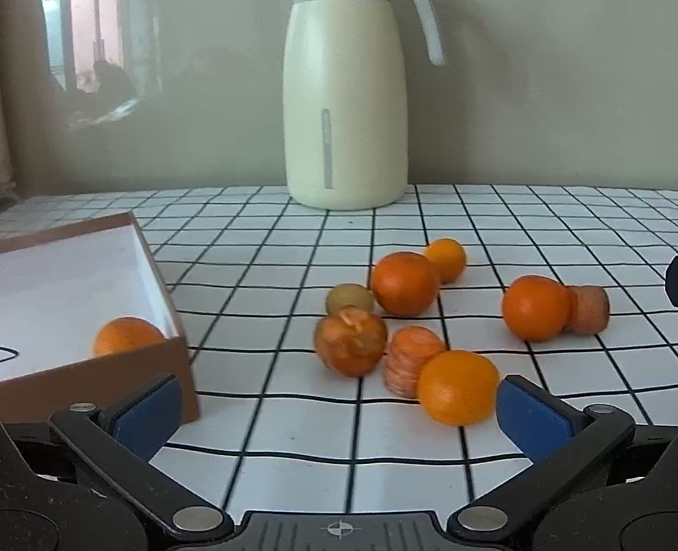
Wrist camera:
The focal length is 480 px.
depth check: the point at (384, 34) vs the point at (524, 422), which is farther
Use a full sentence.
Looking at the point at (384, 34) and the point at (524, 422), the one further back is the point at (384, 34).
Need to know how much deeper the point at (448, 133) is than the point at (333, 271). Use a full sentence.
From the camera, the point at (448, 133) is more distant than the point at (333, 271) by 0.219 m.
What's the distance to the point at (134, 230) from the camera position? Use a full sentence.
The distance from the camera to the point at (134, 230) comes out to 0.358 m.
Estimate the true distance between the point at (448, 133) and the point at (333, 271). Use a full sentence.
Between the point at (448, 133) and the point at (333, 271), the distance is 0.315 m.
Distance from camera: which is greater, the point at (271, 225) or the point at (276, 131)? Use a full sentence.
Of the point at (271, 225) and the point at (276, 131), the one with the larger depth is the point at (276, 131).
